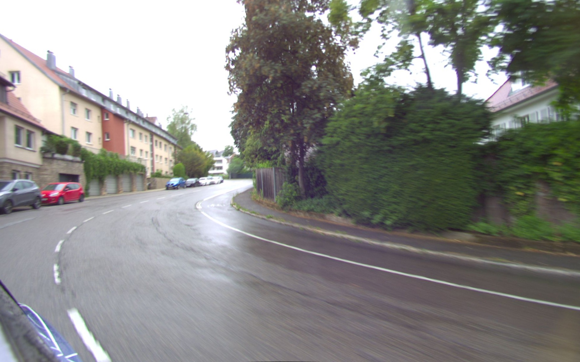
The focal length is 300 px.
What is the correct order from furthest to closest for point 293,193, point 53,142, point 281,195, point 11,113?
point 53,142
point 11,113
point 281,195
point 293,193

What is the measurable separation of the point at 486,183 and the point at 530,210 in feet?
3.88

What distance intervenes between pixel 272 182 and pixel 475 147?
994cm

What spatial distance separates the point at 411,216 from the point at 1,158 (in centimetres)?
2426

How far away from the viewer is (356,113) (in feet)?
31.6

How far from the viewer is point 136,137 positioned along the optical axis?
49.3m

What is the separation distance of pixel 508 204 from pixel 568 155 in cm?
184

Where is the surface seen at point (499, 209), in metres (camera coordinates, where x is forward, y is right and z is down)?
(8.21, 5.83, 0.79)

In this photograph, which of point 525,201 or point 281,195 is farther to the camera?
point 281,195

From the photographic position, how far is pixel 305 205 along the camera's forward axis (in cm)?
1286

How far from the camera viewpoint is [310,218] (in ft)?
39.4

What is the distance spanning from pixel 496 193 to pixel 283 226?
21.4 ft

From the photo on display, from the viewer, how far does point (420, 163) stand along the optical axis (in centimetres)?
811

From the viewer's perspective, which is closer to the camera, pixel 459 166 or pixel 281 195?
pixel 459 166

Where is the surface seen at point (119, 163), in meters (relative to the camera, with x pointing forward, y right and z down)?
(32.84, -18.08, -1.71)

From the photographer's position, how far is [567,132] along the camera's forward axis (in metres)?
6.73

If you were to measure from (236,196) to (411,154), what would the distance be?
16.5 metres

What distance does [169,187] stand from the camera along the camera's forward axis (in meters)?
40.7

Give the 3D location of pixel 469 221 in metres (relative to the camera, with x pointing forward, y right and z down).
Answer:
(7.65, 4.68, 1.03)

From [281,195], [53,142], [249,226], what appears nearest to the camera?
[249,226]

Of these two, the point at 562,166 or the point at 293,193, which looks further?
the point at 293,193

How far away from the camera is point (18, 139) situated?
2133 cm

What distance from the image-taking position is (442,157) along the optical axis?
25.4ft
